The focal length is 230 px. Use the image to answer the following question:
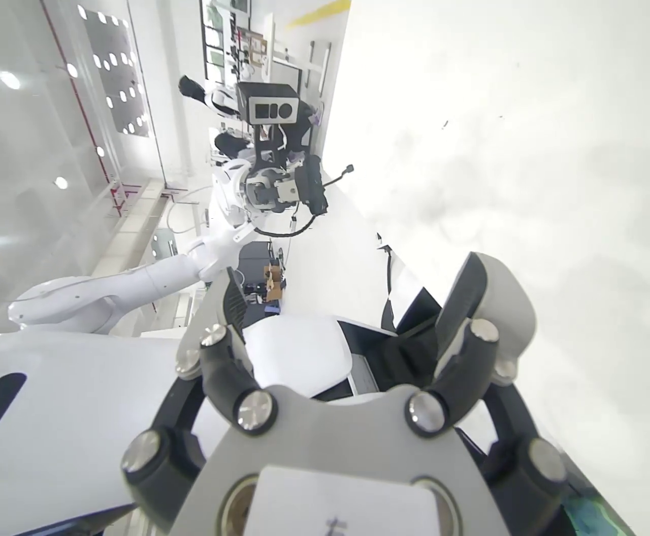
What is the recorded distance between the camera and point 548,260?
0.692 ft

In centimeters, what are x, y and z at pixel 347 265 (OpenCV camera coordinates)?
(2.8, 13.3, 209.4)

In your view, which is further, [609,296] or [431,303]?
[431,303]

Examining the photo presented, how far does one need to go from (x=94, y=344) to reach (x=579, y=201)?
648mm

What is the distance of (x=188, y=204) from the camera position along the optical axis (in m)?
5.82

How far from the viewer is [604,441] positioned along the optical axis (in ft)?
0.58

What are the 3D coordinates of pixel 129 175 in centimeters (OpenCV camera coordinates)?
(-564.6, -196.2, 593.9)

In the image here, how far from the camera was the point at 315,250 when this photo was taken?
2.86 metres

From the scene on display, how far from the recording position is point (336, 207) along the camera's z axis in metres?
2.28

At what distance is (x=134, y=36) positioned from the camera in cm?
459.7

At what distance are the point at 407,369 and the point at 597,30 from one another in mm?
765

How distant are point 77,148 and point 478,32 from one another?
305.77 inches

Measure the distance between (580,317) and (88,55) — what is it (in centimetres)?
806.1

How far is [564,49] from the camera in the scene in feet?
0.65

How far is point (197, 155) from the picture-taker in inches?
234.58

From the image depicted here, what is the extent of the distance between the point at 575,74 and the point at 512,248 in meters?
0.16

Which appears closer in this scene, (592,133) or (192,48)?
(592,133)

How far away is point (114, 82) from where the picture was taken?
16.295 ft

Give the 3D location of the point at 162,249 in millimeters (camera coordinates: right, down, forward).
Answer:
(-4340, -16, 5378)

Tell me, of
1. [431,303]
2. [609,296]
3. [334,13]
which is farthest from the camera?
[334,13]

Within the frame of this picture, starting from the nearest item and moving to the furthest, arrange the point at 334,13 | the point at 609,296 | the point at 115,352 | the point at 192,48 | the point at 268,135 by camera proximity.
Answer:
the point at 609,296
the point at 268,135
the point at 115,352
the point at 334,13
the point at 192,48

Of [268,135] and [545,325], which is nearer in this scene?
[545,325]

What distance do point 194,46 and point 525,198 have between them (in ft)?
23.73
